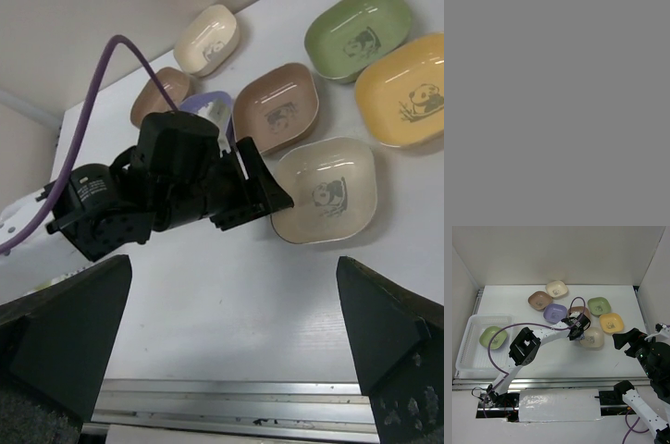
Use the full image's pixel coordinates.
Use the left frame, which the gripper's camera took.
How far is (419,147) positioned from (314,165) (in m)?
0.139

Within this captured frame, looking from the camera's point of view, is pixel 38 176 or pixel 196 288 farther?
pixel 38 176

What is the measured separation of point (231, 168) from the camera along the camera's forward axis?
0.423 meters

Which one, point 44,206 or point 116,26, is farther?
point 116,26

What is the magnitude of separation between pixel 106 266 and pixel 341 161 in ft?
1.414

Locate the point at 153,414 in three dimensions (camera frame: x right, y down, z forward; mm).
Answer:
(-103, 293, 558)

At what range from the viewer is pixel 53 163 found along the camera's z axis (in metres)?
1.064

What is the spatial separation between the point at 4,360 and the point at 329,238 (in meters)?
0.436

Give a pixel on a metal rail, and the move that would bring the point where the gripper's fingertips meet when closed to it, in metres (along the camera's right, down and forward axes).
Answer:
[238,411], offset (0.017, 0.232, 0.329)

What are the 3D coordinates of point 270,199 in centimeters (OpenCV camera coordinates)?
(5.9, -2.8, 44.0)

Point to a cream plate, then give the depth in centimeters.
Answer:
(326, 190), 49.6 centimeters

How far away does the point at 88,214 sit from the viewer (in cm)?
29.9

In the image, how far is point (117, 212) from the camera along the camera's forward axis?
31.4 centimetres

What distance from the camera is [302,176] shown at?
522mm

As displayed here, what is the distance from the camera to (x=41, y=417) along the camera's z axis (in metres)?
0.090

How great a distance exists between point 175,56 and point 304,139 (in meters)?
0.382

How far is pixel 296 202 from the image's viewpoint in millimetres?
516

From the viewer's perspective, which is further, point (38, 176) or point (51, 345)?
point (38, 176)

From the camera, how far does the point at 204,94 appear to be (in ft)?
2.203
